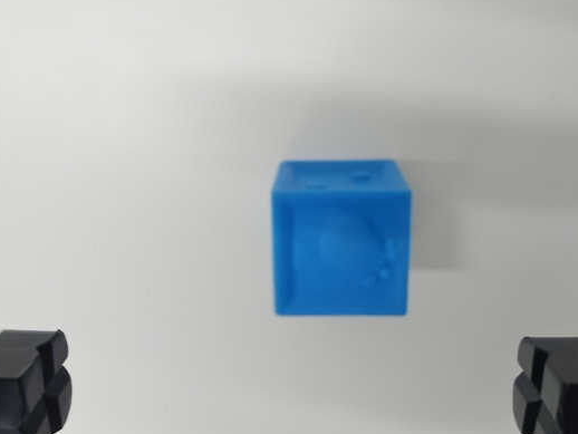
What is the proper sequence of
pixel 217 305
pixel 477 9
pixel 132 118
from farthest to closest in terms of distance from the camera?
pixel 217 305
pixel 132 118
pixel 477 9

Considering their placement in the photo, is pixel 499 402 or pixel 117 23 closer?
pixel 117 23

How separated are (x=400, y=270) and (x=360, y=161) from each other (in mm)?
62

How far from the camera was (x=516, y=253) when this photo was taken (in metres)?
0.273

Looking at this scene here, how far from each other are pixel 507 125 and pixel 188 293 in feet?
0.568

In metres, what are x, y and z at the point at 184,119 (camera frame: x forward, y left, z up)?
(0.261, 0.048, 0.045)

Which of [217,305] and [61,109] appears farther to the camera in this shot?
[217,305]

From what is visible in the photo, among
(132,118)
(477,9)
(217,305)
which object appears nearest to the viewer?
(477,9)

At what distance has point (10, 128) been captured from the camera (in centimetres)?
26.5

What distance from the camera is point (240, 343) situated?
11.57 inches

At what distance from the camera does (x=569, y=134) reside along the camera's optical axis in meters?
0.254

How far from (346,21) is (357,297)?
0.119 metres

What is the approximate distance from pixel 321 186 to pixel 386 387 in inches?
5.09

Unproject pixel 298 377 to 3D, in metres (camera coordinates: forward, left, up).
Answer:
(0.298, -0.005, -0.084)

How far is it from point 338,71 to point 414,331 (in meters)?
0.135

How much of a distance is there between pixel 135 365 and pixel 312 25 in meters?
0.193

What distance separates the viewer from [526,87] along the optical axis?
0.249 m

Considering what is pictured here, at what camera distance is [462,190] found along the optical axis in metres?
0.264

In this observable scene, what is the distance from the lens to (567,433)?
9.2 cm

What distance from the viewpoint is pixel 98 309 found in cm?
29.1

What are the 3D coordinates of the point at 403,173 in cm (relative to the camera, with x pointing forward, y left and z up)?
(26.3, -5.4, 2.0)

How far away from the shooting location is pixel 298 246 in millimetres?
223

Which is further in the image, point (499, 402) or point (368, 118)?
point (499, 402)
